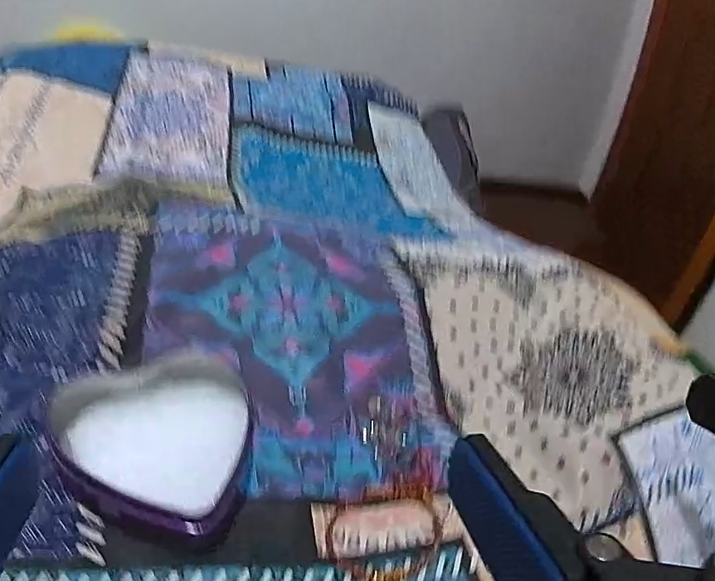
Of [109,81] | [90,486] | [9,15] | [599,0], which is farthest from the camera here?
[599,0]

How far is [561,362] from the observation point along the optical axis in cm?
37.9

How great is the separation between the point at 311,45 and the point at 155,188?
1205mm

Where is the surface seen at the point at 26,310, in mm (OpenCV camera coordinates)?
(-204, 12, 269)

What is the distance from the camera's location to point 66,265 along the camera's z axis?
0.31 m

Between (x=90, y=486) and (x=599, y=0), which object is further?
(x=599, y=0)

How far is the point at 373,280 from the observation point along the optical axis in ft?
1.27

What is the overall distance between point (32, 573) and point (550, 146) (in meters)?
2.29

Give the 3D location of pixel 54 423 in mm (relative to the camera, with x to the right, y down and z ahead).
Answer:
(-136, 62, 198)

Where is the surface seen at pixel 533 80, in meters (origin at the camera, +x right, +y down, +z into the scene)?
(0.734, -0.814, 1.826)

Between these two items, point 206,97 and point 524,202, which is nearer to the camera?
point 206,97

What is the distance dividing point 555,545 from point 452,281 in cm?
34.4

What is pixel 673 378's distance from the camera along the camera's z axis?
34.0 centimetres

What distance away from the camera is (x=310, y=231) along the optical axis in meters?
0.42

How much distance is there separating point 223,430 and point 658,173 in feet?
6.98

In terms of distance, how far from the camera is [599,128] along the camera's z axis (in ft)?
6.90

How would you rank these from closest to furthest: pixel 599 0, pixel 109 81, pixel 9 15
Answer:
pixel 109 81 < pixel 9 15 < pixel 599 0

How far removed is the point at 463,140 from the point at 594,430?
148.5 cm

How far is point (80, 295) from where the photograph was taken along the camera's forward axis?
294 mm

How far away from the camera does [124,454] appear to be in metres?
0.20

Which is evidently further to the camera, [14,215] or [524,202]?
[524,202]

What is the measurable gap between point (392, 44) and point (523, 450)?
60.50 inches

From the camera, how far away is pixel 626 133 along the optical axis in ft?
6.38
